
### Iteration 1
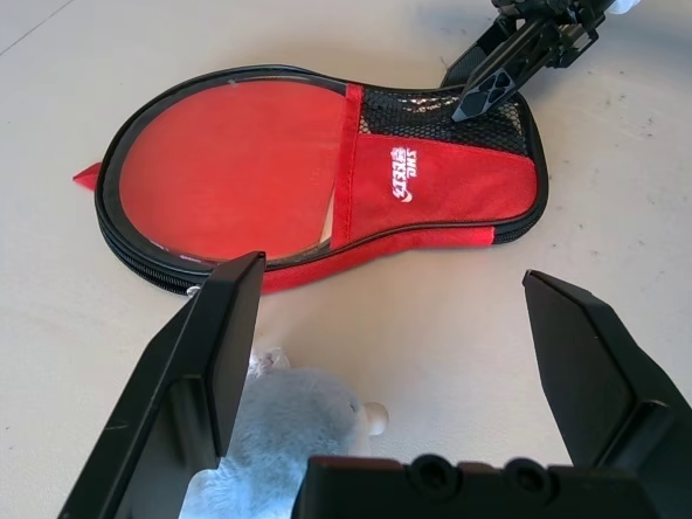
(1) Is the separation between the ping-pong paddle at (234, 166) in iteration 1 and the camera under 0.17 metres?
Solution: No

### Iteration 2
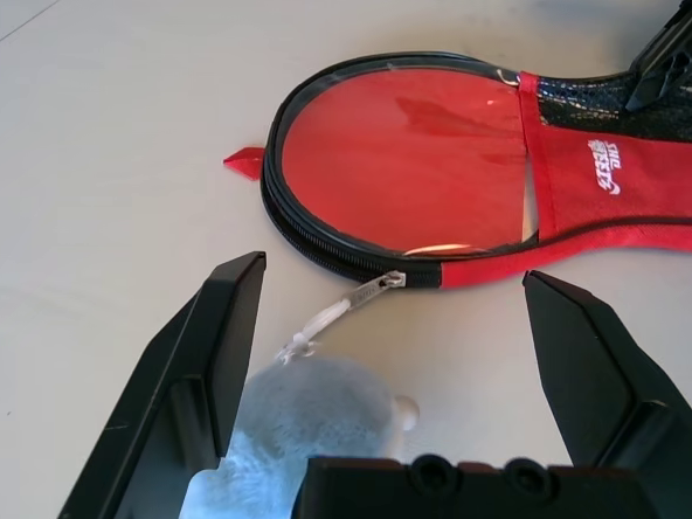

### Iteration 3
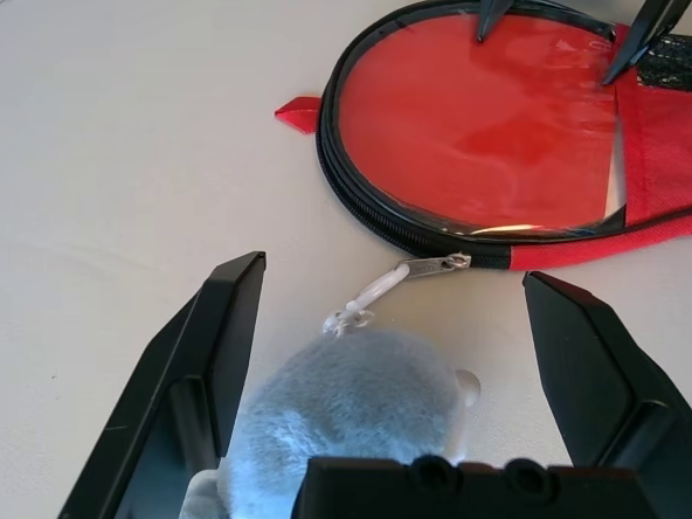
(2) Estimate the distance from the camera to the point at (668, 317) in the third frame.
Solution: It's 0.197 metres away.
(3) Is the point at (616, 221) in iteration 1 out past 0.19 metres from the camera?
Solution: Yes

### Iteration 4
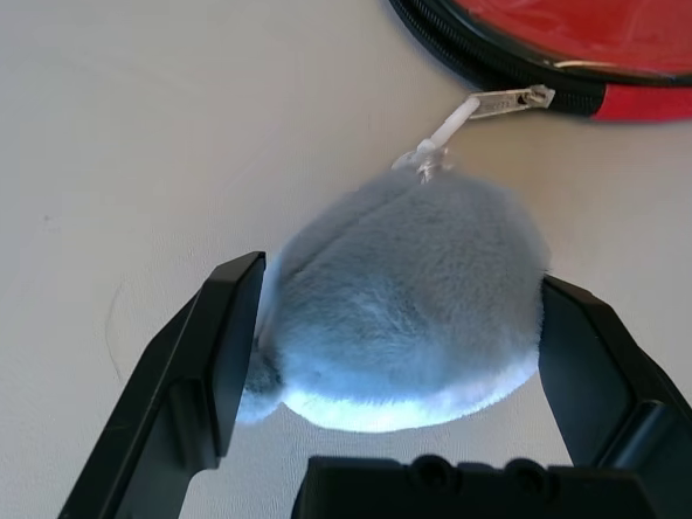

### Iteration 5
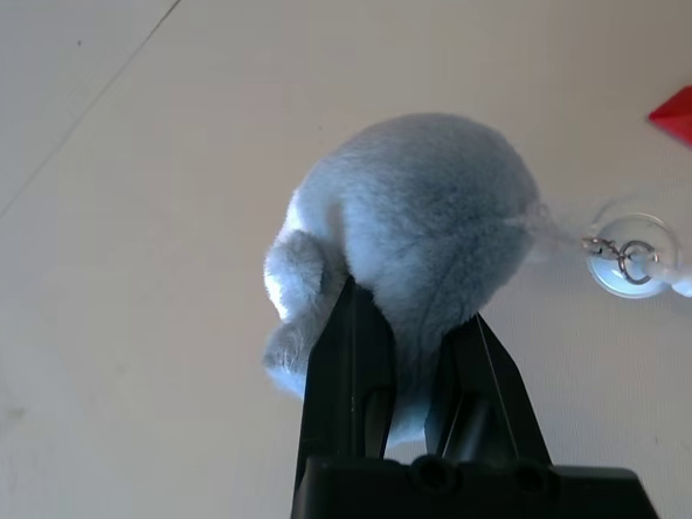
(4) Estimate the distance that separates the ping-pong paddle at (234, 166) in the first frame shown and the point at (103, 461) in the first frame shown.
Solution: About 0.254 metres apart.

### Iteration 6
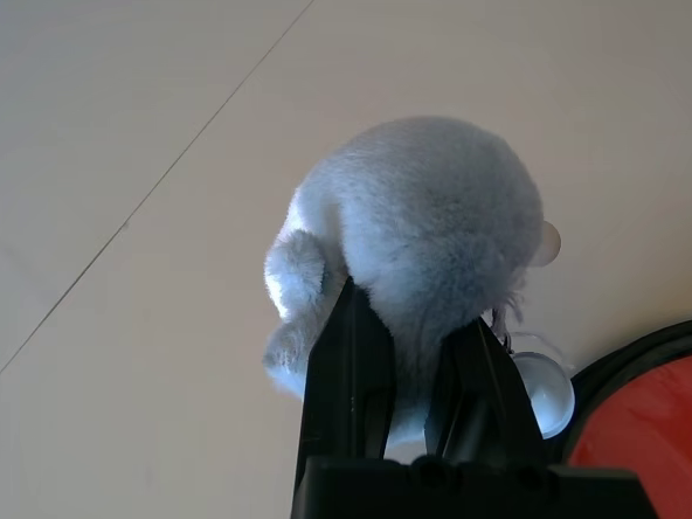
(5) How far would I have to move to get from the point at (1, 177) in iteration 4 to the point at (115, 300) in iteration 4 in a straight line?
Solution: Estimated: 0.071 metres.
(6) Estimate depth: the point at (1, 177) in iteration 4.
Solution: That's 0.182 metres.
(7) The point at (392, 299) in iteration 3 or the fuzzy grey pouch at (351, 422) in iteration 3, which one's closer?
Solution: The fuzzy grey pouch at (351, 422) in iteration 3 is nearer.
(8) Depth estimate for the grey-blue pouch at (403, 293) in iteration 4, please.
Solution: 0.111 metres.
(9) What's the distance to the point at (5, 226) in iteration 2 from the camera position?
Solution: The depth is 0.277 metres.
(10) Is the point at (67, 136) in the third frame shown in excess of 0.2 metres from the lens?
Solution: Yes
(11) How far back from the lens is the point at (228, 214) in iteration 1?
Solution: 0.282 metres.
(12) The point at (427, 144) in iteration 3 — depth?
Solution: Roughly 0.236 metres from the viewpoint.
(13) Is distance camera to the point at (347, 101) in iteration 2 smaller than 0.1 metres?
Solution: No
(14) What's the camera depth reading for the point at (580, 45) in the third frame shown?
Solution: 0.253 metres from the camera.
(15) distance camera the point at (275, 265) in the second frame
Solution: Roughly 0.250 metres from the viewpoint.
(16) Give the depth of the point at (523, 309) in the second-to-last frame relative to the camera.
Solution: Maybe 0.156 metres.
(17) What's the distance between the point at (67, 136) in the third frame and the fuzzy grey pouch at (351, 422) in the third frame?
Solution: Estimated: 0.256 metres.
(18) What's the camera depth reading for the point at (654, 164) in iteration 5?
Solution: The point at (654, 164) in iteration 5 sits about 0.152 metres away.
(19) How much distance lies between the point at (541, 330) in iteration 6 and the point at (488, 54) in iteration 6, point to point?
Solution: Approximately 0.168 metres.
